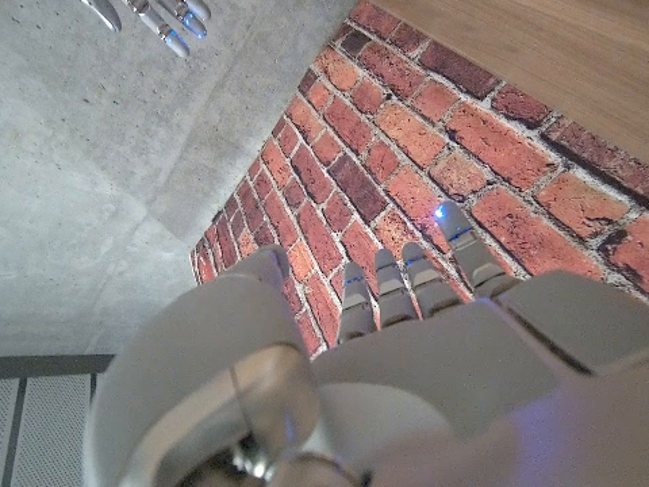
**Question:** Find the depth of the spot at pixel (446, 150).
(A) 29 cm (B) 51 cm
**Answer:** B

**Question:** Work out how far the spot at pixel (335, 223) is from the spot at pixel (103, 276).
(A) 741 cm (B) 179 cm (C) 88 cm (D) 364 cm
**Answer:** C

**Question:** How do the spot at pixel (592, 254) and the spot at pixel (335, 20) compare, which is closer to the camera?
(A) the spot at pixel (592, 254) (B) the spot at pixel (335, 20)
**Answer:** A

**Question:** Using depth, how far is the spot at pixel (335, 20) from the spot at pixel (107, 284)?
(A) 67 cm (B) 42 cm (C) 170 cm (D) 107 cm
**Answer:** D

**Question:** Tell me how far it is between the spot at pixel (446, 150) and the spot at pixel (394, 217).
(A) 25 cm (B) 14 cm
**Answer:** B

**Question:** Of the spot at pixel (107, 284) and the spot at pixel (394, 217), which one is farther from the camera?
(A) the spot at pixel (394, 217) (B) the spot at pixel (107, 284)
**Answer:** B

